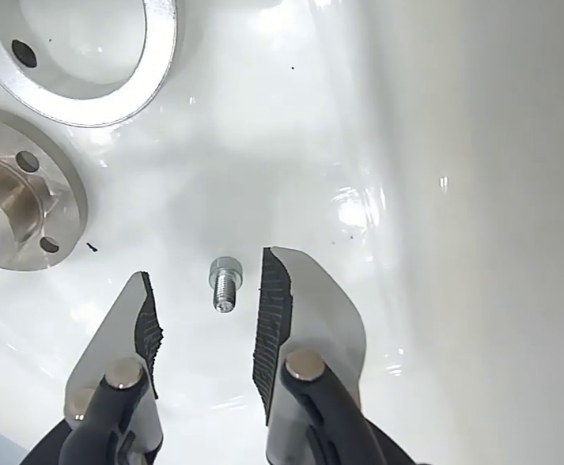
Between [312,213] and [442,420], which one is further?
[442,420]

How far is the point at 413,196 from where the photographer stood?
131 millimetres

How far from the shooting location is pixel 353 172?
0.414 feet

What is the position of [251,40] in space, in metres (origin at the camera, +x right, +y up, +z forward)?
(-0.009, 0.049, 0.103)

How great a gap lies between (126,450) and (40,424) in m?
0.189

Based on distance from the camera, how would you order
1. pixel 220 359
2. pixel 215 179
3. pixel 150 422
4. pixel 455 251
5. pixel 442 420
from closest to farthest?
pixel 150 422 < pixel 215 179 < pixel 455 251 < pixel 220 359 < pixel 442 420

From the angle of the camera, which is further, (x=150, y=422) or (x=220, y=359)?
(x=220, y=359)

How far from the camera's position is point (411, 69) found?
0.108 m

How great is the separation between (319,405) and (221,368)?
11.4 cm

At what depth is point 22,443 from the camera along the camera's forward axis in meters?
0.211

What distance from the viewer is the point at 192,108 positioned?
111 millimetres

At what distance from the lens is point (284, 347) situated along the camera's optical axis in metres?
0.092

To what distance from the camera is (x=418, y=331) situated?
0.558 ft

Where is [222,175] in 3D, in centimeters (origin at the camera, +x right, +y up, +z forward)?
(-2.0, 1.8, 12.3)

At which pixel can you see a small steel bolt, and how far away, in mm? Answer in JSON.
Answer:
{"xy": [225, 284], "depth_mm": 135}

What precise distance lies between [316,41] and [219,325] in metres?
0.113

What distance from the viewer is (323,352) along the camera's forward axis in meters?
0.092

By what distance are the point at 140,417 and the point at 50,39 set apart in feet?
0.321
